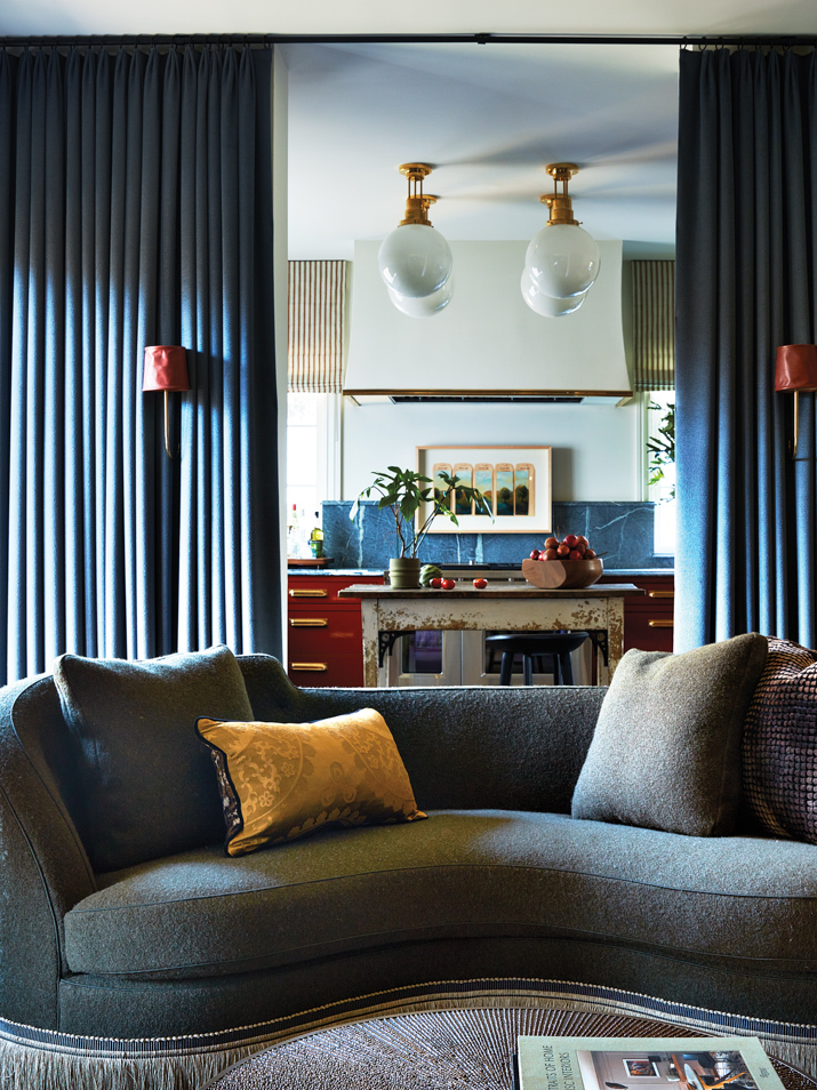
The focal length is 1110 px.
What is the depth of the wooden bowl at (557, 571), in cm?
435.9
